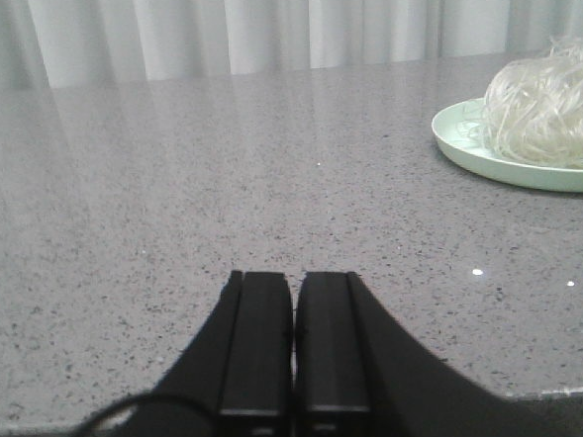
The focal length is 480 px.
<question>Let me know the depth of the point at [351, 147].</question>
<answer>about 43.3 cm</answer>
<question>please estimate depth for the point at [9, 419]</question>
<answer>about 19.8 cm</answer>
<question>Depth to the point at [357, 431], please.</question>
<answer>about 7.7 cm</answer>
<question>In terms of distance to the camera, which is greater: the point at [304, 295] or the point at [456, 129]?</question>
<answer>the point at [456, 129]</answer>
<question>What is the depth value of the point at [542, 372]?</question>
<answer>about 19.8 cm</answer>
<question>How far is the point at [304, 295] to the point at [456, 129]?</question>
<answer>about 37.1 cm</answer>
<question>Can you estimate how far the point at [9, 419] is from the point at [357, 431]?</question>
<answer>about 17.7 cm</answer>
